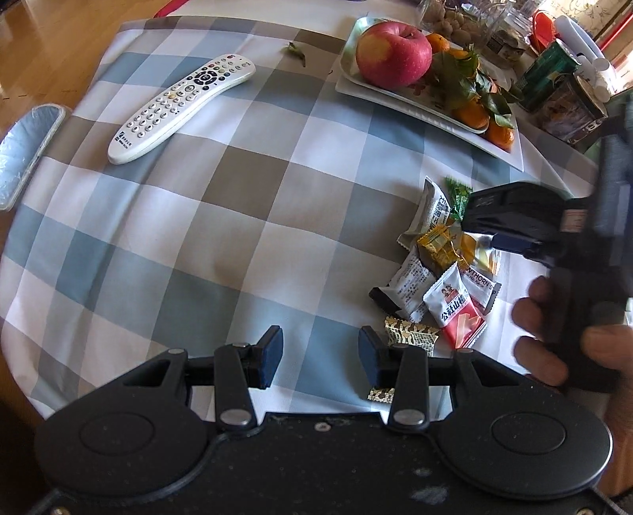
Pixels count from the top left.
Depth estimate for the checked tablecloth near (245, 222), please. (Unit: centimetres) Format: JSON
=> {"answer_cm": 24.9}
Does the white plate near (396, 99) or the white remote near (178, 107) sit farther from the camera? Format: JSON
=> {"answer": "white plate"}
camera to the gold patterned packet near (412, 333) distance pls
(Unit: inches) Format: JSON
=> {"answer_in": 9.1}
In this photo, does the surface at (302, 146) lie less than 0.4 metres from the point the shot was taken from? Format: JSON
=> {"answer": true}
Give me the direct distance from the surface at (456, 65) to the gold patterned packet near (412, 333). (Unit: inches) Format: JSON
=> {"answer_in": 11.4}
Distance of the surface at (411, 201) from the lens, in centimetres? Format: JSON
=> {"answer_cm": 27.9}
